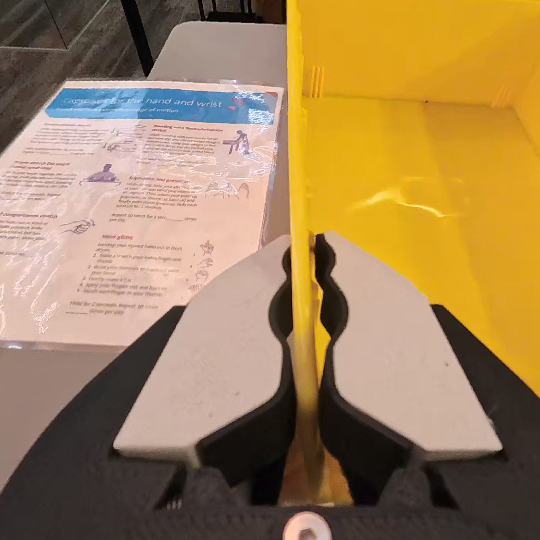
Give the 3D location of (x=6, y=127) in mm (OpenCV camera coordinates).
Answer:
(-1438, -799, 2316)

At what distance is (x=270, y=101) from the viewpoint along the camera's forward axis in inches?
14.44

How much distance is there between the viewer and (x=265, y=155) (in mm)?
321

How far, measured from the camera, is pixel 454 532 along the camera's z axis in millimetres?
47

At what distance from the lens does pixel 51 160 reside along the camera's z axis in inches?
13.03

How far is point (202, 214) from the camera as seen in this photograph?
0.285 m

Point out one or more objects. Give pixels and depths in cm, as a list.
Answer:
- laminated printed sheet [98,208]: 29.4 cm
- yellow plastic storage bin [497,208]: 24.1 cm

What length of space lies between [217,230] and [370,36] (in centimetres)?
17.7

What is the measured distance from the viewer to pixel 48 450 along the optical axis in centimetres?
6.7

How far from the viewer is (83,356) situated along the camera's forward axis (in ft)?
0.738

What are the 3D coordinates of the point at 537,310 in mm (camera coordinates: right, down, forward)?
(148, 21, 198)

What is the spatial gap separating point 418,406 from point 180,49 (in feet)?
1.564

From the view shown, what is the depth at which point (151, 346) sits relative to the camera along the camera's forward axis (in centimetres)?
8.6
